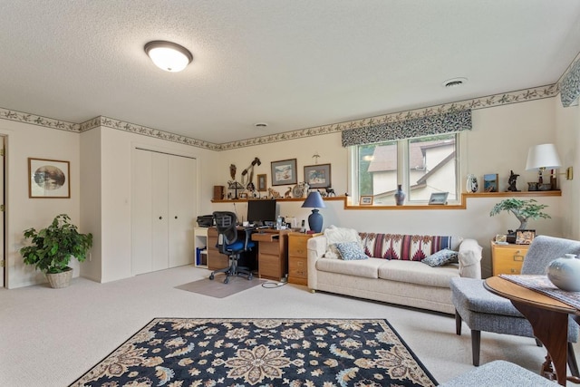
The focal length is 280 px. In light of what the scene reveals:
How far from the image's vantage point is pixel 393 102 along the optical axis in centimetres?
364

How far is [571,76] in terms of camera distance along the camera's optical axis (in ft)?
8.15

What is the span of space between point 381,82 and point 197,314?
3114 millimetres

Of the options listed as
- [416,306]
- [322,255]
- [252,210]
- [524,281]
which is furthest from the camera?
[252,210]

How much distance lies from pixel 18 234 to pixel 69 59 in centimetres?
291

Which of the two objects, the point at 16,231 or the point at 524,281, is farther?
the point at 16,231

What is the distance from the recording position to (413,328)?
8.40 ft

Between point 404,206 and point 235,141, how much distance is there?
3497 millimetres

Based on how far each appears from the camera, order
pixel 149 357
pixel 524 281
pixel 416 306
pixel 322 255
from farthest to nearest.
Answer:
pixel 322 255 → pixel 416 306 → pixel 149 357 → pixel 524 281

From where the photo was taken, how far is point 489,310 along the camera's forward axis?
1.97m

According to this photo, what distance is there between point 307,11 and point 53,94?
3.19m

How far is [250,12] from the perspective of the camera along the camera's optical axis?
1910 millimetres

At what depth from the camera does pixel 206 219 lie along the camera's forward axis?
529 centimetres

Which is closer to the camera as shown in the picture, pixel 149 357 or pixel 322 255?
pixel 149 357

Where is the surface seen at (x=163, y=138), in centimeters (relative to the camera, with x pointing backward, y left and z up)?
(-498, 223, 97)

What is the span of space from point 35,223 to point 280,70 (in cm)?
417

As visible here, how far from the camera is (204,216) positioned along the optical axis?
5.39m

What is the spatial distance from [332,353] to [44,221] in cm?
451

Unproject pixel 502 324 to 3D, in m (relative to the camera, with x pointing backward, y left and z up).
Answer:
(-1.97, -1.48, -0.91)

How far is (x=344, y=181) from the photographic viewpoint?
4.46 m

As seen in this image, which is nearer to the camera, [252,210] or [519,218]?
[519,218]

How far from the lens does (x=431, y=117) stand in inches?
147

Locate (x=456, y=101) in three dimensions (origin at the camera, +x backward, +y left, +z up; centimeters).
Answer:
(-359, -211, 117)
